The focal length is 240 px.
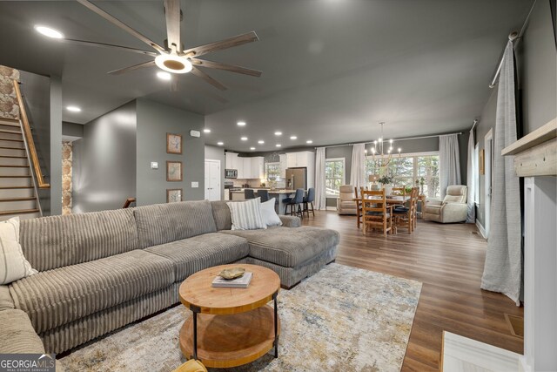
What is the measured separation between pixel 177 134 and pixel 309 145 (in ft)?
19.1

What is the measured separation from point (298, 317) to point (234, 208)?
70.3 inches

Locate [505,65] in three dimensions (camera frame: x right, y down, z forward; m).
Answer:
(2.34, -1.24, 2.43)

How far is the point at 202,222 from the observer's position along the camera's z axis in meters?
3.07

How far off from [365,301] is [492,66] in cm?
339

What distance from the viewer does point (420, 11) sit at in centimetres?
203

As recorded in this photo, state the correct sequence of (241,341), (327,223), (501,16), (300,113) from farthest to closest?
(327,223) > (300,113) > (501,16) > (241,341)

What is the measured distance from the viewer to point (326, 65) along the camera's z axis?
2973mm

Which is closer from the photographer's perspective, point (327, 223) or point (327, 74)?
point (327, 74)

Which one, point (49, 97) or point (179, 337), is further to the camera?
point (49, 97)

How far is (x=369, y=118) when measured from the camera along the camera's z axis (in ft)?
17.5

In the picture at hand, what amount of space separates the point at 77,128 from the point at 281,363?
23.8 feet

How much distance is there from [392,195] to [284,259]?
455 centimetres

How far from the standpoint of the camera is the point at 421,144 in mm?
7504

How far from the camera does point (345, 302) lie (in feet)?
7.26

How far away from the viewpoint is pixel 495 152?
102 inches

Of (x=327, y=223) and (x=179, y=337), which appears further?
(x=327, y=223)

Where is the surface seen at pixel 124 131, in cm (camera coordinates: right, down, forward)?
(-295, -103, 451)

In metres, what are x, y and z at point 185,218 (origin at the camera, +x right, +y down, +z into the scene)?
(-1.15, 0.40, 2.92)

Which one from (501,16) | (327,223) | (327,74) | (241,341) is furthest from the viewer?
(327,223)

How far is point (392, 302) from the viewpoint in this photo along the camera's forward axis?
2.22 m

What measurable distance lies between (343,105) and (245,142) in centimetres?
487

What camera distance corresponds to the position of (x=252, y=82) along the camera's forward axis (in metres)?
3.49
